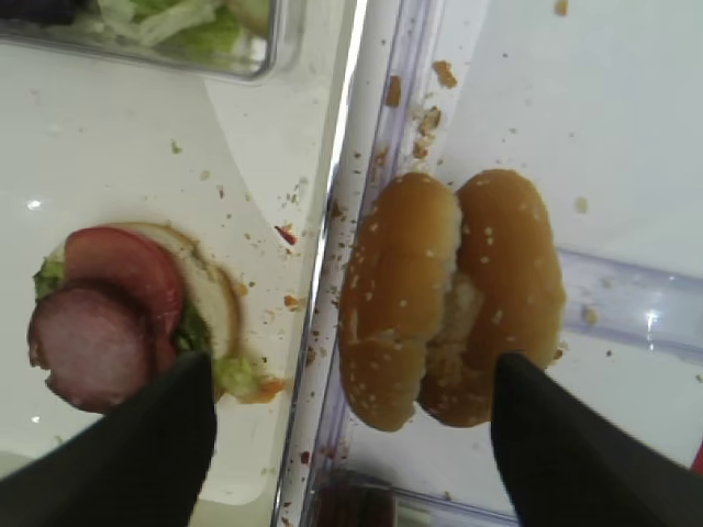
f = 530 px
the meat patty near (x=93, y=342) camera range:
8.4 inches
